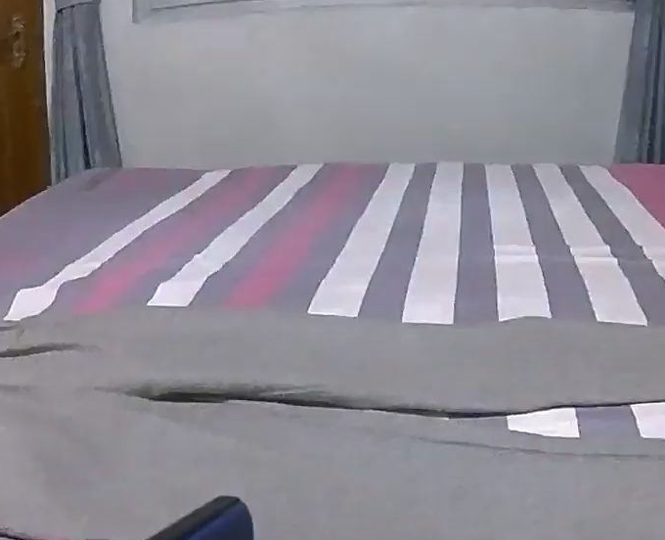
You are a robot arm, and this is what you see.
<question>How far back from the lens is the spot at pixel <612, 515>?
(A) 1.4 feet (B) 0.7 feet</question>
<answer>(A) 1.4 feet</answer>
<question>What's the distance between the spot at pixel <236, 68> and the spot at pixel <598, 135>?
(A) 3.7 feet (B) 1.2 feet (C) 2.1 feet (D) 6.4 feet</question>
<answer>(A) 3.7 feet</answer>
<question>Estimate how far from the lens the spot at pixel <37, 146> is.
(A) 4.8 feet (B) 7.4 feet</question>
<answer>(B) 7.4 feet</answer>
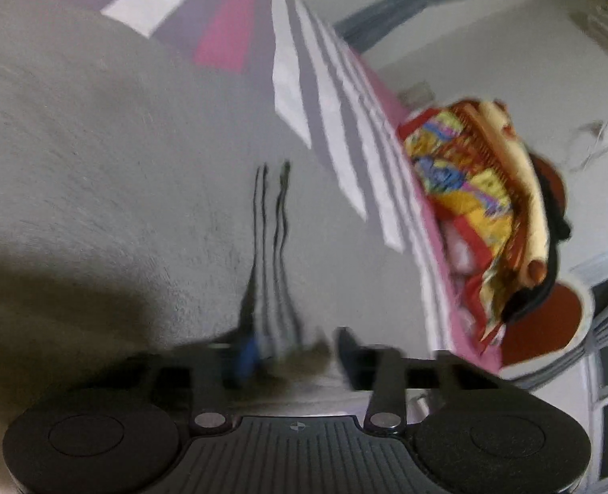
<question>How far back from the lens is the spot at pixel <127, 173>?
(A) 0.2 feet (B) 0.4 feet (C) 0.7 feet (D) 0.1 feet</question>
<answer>(B) 0.4 feet</answer>
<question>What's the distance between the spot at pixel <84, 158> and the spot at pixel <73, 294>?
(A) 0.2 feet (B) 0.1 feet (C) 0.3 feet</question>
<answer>(A) 0.2 feet</answer>
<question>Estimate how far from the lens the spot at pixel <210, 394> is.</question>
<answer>0.2 feet</answer>
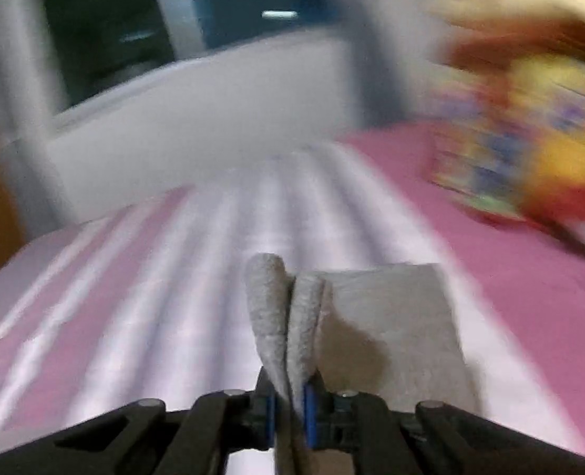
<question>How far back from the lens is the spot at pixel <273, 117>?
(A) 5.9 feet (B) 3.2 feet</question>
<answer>(A) 5.9 feet</answer>
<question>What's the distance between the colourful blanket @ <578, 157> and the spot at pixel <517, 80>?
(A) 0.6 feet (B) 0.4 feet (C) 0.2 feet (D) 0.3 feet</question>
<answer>(A) 0.6 feet</answer>
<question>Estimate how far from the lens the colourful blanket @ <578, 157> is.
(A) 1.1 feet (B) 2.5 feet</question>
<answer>(A) 1.1 feet</answer>
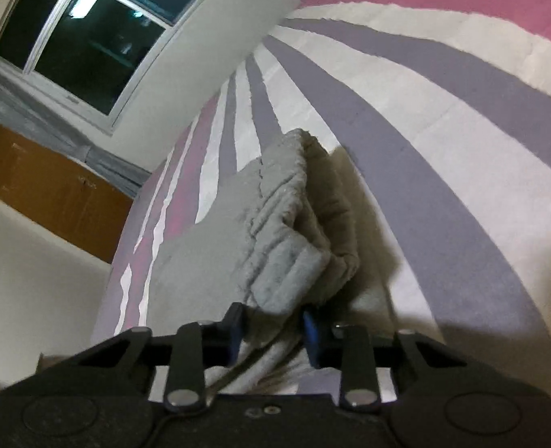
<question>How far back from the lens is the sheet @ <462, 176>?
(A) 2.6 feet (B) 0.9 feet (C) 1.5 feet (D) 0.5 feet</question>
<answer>(D) 0.5 feet</answer>
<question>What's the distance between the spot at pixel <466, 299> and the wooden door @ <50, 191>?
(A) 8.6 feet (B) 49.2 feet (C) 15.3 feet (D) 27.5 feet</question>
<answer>(A) 8.6 feet</answer>
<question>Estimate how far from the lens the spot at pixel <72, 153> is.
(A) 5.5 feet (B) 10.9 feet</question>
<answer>(A) 5.5 feet</answer>
